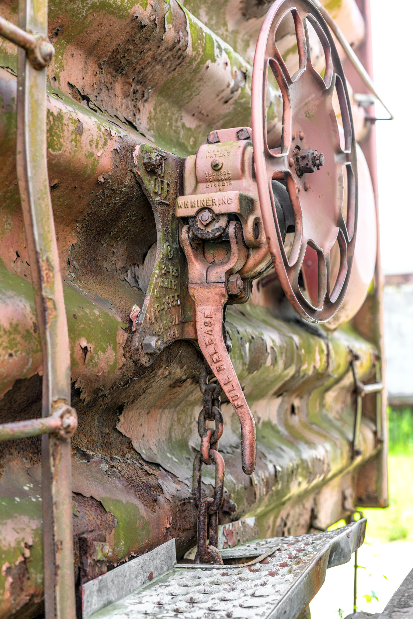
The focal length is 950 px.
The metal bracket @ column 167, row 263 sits 1.48 m from the camera.
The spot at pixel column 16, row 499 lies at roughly 1.23 m from the camera.
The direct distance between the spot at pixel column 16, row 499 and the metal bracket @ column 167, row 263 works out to 0.45 m.
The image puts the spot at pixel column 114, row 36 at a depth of 1.44 m.
